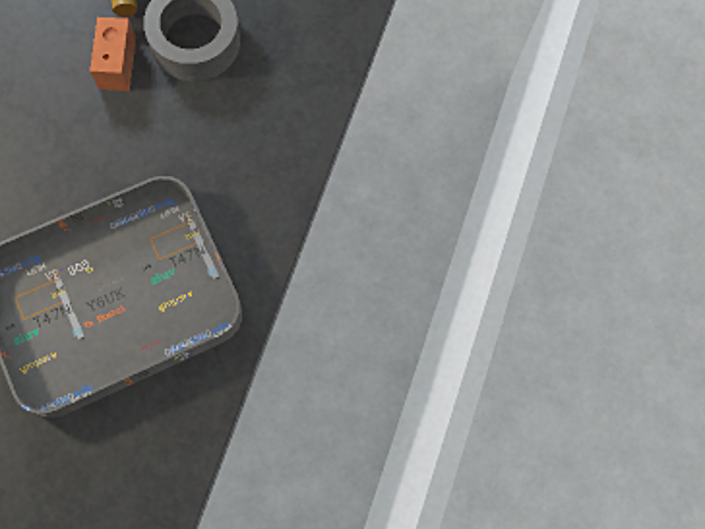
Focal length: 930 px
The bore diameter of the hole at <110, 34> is 2 cm.
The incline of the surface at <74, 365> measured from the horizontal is 0 deg.
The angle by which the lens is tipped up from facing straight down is 16 deg.
